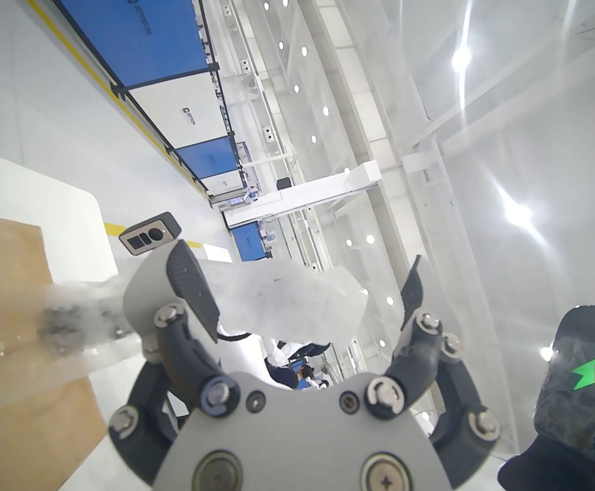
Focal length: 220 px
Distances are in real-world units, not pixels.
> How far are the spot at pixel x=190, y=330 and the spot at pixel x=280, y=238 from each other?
~7.64 m
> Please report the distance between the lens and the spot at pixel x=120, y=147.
~2.07 m
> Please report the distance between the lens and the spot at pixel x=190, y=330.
~0.07 m
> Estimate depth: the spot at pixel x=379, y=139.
~5.19 m
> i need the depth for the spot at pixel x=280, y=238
~7.67 m
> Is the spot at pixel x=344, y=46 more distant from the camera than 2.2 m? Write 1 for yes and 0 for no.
1
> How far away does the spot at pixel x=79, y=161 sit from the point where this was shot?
~1.44 m
